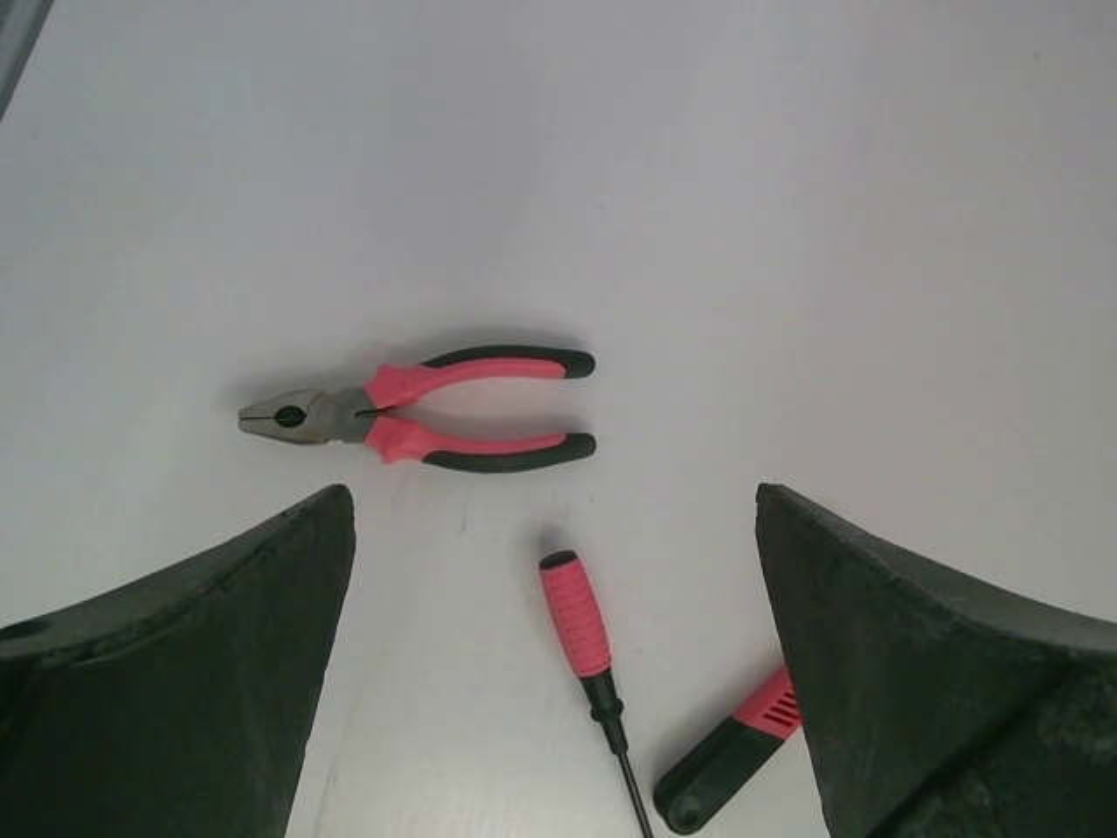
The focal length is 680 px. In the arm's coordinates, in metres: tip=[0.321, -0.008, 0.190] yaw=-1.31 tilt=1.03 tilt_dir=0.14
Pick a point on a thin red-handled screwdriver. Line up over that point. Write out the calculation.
Thin red-handled screwdriver: at (576, 615)
Where the gripper would land: (484, 512)
Error right in the image ≈ 0.040 m
Error up in the image ≈ -0.047 m
Image right, in the arm's axes = (cos(yaw), sin(yaw)) = (cos(-1.31), sin(-1.31)) = (0.258, -0.966)
Image up, in the arm's axes = (-sin(yaw), cos(yaw)) = (0.966, 0.258)
Move = error right × image right + error up × image up = 0.040 × (0.258, -0.966) + (-0.047) × (0.966, 0.258) = (-0.035, -0.051) m
Goal = tip + move = (0.321, -0.008) + (-0.035, -0.051) = (0.286, -0.059) m
Distance to move = √((-0.035)² + (-0.051)²) = 0.062 m
Lined up before moving (within 0.02 m)? 0.062 ≥ 0.02, so no
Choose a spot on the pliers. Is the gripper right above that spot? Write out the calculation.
Pliers: at (304, 418)
Where the gripper would land: (484, 512)
Error right in the image ≈ -0.081 m
Error up in the image ≈ 0.041 m
Image right, in the arm's axes = (cos(yaw), sin(yaw)) = (cos(-1.31), sin(-1.31)) = (0.258, -0.966)
Image up, in the arm's axes = (-sin(yaw), cos(yaw)) = (0.966, 0.258)
Move = error right × image right + error up × image up = -0.081 × (0.258, -0.966) + 0.041 × (0.966, 0.258) = (0.019, 0.089) m
Goal = tip + move = (0.321, -0.008) + (0.019, 0.089) = (0.340, 0.081) m
Distance to move = √(0.019² + 0.089²) = 0.091 m
Lined up (within 0.02 m)? 0.091 ≥ 0.02, so no
